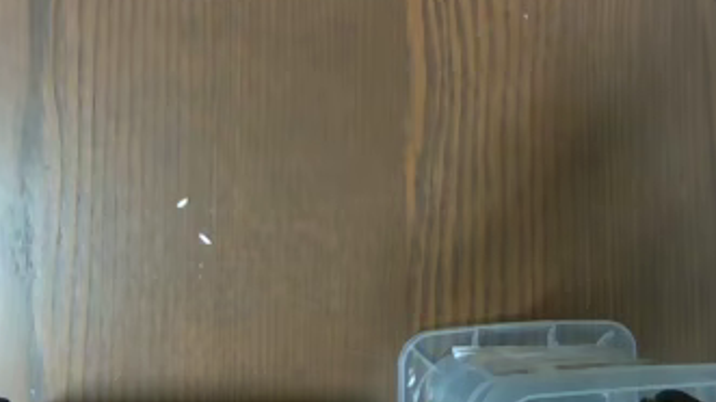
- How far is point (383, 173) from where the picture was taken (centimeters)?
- About 38.4 cm.
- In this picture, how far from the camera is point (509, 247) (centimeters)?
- About 40.3 cm.
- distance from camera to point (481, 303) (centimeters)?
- About 39.8 cm.
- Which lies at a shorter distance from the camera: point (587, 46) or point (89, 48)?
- Point (89, 48).
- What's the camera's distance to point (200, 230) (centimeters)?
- About 35.9 cm.
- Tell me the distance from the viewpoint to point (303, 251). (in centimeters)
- About 37.3 cm.
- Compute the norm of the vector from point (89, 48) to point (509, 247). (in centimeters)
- About 25.0 cm.
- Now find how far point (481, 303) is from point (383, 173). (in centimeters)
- About 9.2 cm.
